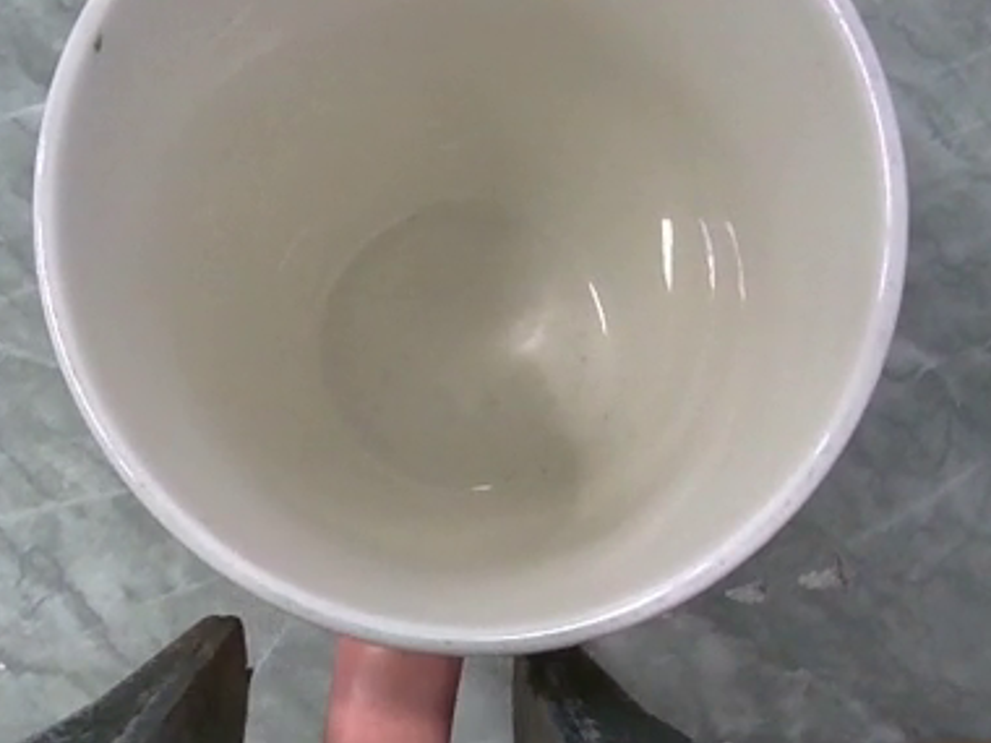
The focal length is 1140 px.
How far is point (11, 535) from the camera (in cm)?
21.7
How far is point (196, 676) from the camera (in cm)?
12.7
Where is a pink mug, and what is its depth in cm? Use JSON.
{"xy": [473, 189], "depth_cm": 18.2}
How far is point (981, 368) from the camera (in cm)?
21.4
